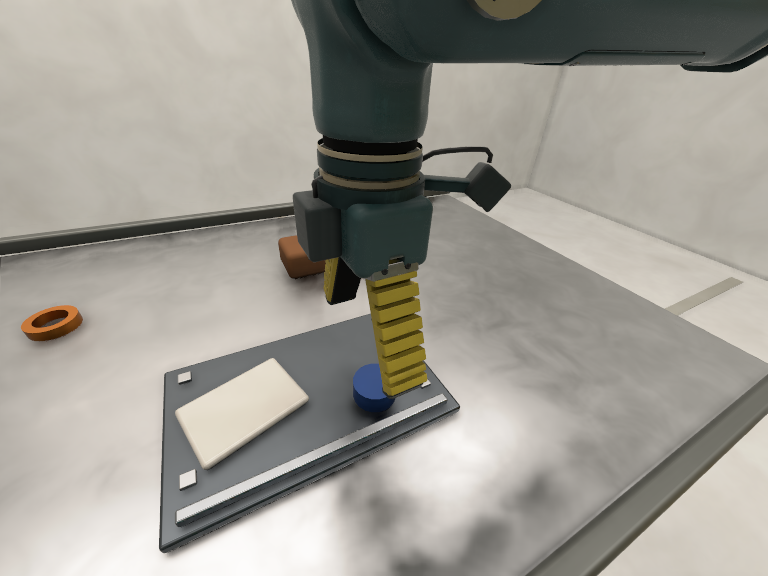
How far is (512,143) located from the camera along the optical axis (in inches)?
133.66

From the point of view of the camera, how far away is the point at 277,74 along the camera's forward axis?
7.032 feet

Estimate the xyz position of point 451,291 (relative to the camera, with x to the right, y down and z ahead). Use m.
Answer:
(0.105, 0.005, 0.504)

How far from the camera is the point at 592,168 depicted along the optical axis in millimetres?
3157

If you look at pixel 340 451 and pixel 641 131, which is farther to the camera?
pixel 641 131

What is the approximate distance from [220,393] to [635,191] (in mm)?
3641

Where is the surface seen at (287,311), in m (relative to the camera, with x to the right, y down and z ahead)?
(-0.133, 0.032, 0.445)

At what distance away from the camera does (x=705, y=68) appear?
20.2 cm

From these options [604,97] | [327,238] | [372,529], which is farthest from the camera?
[604,97]

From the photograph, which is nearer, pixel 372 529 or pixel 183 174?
pixel 372 529

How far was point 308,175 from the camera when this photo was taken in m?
2.586

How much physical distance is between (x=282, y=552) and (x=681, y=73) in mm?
3674

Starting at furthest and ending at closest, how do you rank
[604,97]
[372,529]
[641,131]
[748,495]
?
[604,97], [641,131], [748,495], [372,529]

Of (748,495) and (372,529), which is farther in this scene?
(748,495)

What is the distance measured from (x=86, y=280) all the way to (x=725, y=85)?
142.33 inches

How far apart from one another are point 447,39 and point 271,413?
0.987 ft

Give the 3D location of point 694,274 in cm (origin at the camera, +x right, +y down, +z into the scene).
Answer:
(222.6, -9.7, 232.4)

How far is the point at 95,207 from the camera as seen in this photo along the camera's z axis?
2.067 meters

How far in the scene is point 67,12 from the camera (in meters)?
1.612

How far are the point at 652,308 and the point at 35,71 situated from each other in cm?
273.8

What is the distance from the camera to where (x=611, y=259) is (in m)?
2.451

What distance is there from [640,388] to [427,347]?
9.49 inches

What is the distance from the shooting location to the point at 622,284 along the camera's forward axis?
7.100 ft
